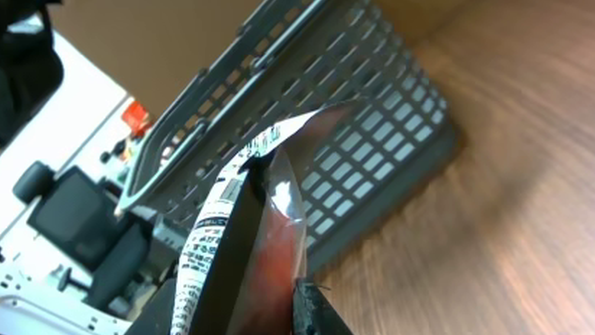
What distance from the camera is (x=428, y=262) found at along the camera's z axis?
0.561 metres

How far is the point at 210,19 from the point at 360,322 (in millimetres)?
619

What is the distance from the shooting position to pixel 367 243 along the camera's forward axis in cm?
65.6

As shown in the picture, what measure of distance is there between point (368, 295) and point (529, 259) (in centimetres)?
18.9

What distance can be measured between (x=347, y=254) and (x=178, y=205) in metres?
0.245

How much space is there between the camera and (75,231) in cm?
275.4

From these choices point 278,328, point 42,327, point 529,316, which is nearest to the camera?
point 278,328

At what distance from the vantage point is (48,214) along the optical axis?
2.697 metres

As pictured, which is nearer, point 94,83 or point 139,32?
point 139,32

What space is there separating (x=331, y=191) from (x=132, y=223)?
2.436 m

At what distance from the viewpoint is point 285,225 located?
96mm

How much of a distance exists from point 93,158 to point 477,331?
2.734 metres

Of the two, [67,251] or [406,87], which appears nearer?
[406,87]

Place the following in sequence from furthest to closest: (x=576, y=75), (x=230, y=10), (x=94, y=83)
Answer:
(x=94, y=83)
(x=230, y=10)
(x=576, y=75)

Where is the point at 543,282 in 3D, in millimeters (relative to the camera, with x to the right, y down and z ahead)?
(216, 100, 452)

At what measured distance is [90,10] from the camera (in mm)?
888

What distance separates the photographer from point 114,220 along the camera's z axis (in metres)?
2.779

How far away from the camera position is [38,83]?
0.341 meters

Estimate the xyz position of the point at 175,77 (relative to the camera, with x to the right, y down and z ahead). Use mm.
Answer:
(-259, -191, 960)

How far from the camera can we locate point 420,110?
60.6 cm

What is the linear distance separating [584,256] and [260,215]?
1.431ft

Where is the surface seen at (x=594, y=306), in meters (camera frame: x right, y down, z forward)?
(0.233, 0.109, 0.411)
